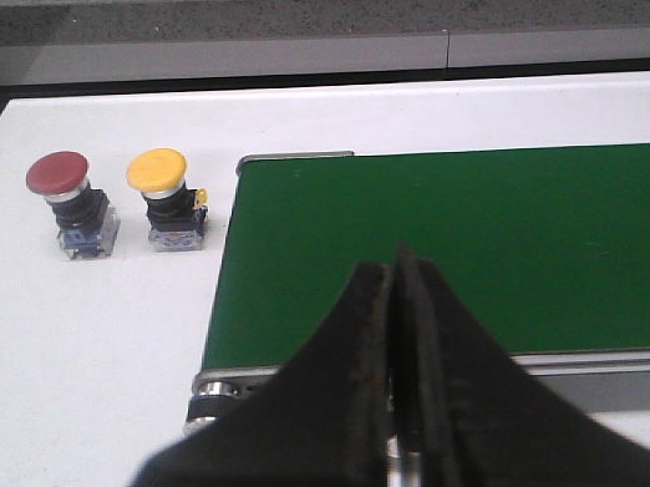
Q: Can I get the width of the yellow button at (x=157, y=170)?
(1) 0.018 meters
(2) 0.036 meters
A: 2
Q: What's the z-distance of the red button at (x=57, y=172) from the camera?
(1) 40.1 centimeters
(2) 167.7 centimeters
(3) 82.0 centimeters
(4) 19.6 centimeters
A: 1
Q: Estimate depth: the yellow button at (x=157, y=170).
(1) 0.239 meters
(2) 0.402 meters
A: 2
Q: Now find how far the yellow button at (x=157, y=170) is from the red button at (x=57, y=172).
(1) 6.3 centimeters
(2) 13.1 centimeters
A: 1
